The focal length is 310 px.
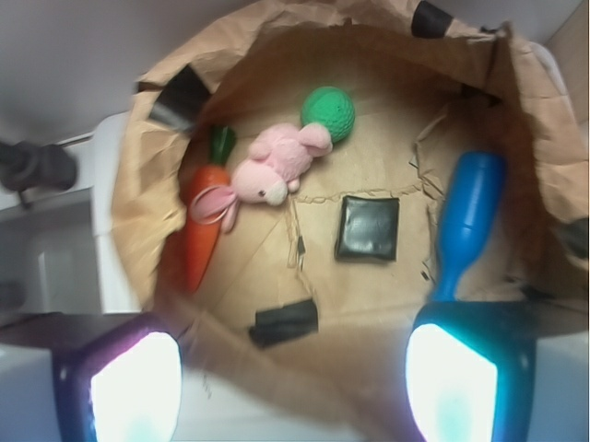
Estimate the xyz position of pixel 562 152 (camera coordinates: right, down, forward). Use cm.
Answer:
(13.2, -3.4, 12.9)

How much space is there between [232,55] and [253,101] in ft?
0.227

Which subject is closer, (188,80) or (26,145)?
(188,80)

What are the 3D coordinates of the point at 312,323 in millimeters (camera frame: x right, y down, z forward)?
(25, 74, 229)

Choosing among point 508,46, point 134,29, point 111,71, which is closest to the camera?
point 508,46

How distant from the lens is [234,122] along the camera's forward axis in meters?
0.242

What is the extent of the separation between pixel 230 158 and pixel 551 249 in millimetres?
232

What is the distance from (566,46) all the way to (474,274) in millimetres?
201

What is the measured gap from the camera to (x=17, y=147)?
23.3 cm

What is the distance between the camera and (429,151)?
23.1 cm

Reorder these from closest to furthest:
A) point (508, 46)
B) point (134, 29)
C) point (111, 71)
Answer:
point (508, 46)
point (134, 29)
point (111, 71)

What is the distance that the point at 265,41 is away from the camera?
180 mm

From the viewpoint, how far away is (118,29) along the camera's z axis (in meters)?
0.182

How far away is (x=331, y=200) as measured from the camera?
0.787 feet

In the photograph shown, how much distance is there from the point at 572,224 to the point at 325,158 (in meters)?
0.161

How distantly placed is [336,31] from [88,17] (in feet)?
0.503

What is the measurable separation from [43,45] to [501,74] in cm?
27.8

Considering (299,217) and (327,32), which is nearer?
(327,32)

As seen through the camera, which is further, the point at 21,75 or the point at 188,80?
the point at 21,75

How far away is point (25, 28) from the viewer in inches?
6.42

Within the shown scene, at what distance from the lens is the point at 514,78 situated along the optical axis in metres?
0.138

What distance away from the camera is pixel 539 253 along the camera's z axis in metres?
0.195

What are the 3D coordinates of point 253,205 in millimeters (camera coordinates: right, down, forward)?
(-21, -16, 242)
